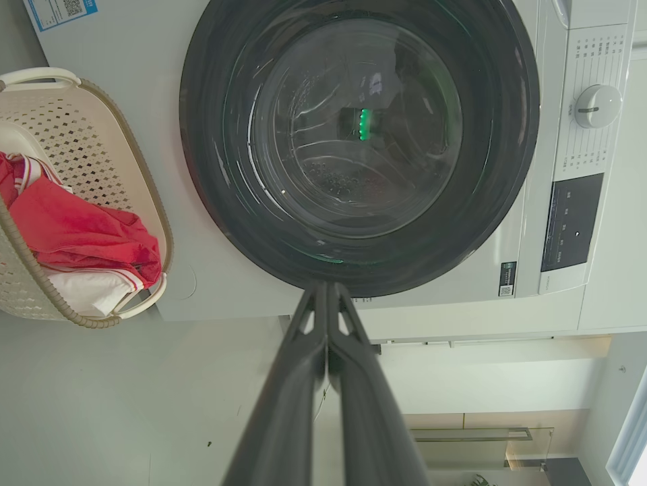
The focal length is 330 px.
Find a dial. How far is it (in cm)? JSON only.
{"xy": [598, 102], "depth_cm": 36.5}
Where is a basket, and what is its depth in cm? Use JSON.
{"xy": [53, 122], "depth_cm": 42.4}
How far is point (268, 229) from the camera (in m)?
0.479
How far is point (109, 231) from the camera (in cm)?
44.2
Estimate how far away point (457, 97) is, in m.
0.419
